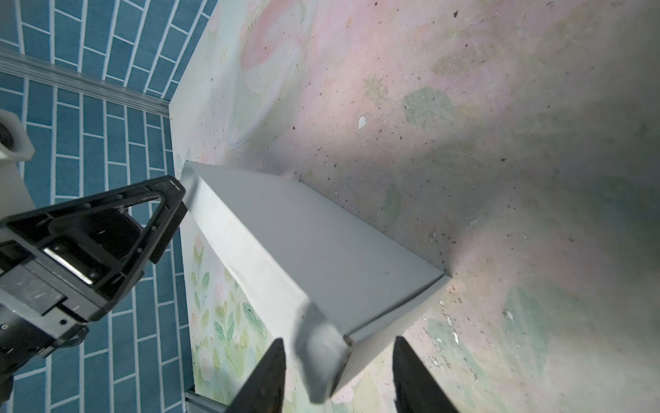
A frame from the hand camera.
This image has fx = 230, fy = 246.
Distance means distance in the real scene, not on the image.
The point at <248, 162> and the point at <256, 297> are 30.8 centimeters apart.
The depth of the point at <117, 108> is 62.7 centimeters.
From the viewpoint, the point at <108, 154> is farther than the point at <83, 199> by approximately 44.5 centimeters.
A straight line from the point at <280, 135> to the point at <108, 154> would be 55.8 centimeters long.
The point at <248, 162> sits 38.3 centimeters from the camera.
